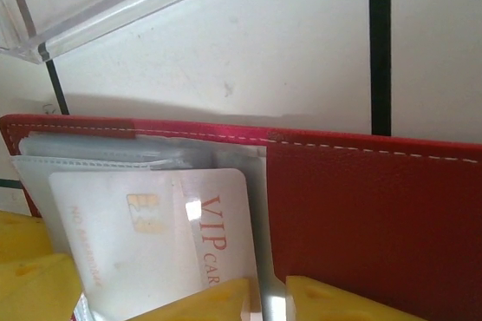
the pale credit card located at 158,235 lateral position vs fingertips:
left 30 mm
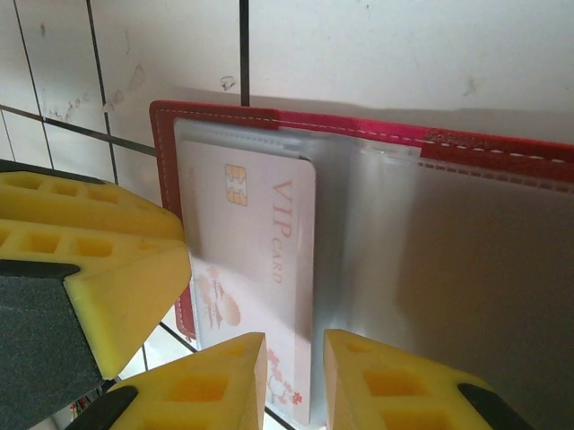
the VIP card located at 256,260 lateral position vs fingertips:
left 11 mm
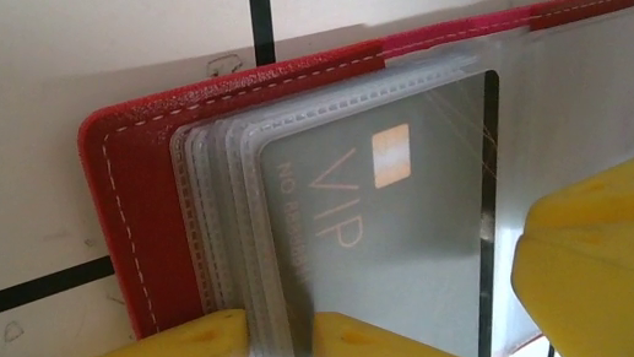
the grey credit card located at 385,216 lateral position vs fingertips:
right 21 mm
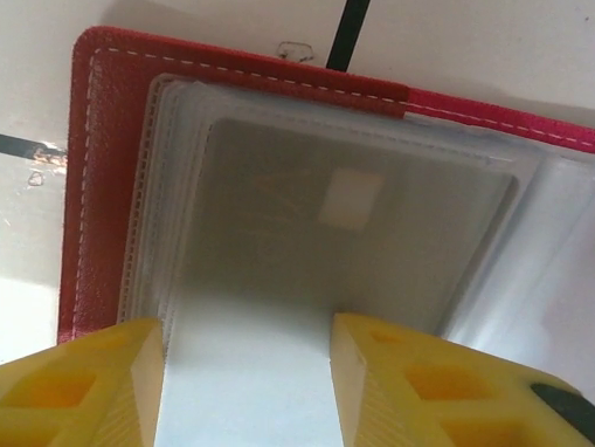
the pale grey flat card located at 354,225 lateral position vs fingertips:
right 19 mm
